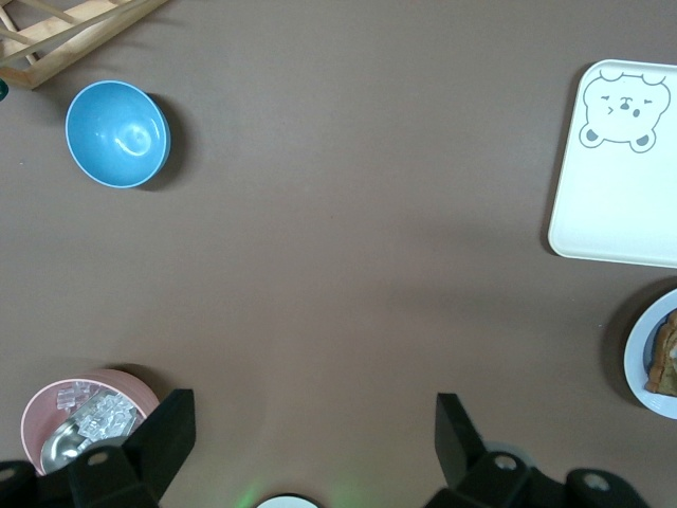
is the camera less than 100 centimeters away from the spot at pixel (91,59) Yep
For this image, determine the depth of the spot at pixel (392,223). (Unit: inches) Approx. 23.5 inches
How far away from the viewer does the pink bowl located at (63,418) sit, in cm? Approx. 64.1 centimeters
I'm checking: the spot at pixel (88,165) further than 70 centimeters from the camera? Nope
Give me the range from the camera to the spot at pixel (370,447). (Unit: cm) Approx. 67.2 centimeters
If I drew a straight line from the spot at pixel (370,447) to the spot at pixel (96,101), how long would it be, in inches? Approx. 25.7 inches
